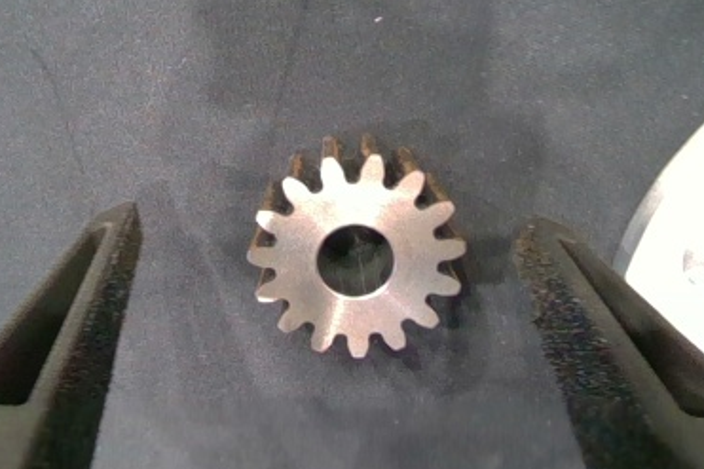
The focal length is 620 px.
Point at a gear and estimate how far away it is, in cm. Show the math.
Position in the image: (355, 243)
Endpoints: (286, 302), (437, 184)
Size in pixels = √((437 − 286)² + (302 − 184)²) = 192 px
Real size ≈ 3.8 cm
Depth = focal length × real size ÷ size in pixels = 620 × 3.8 ÷ 192 = 12.3 cm
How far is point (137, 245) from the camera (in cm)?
12.2
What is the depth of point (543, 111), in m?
0.131
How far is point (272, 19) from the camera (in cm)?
12.9
